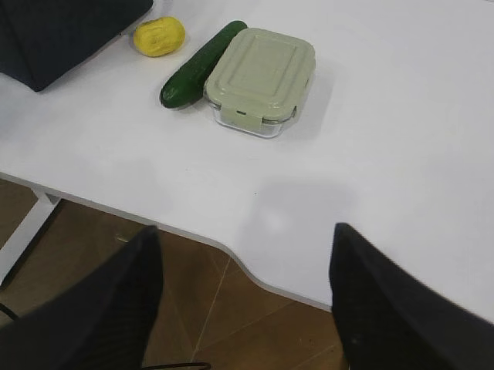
In a left-right flipped copy of this image, is the cucumber to the right or left of the gripper?
a. left b. right
b. right
Would the lemon sit on the right once the photo is rotated through 180 degrees?
a. yes b. no
a. yes
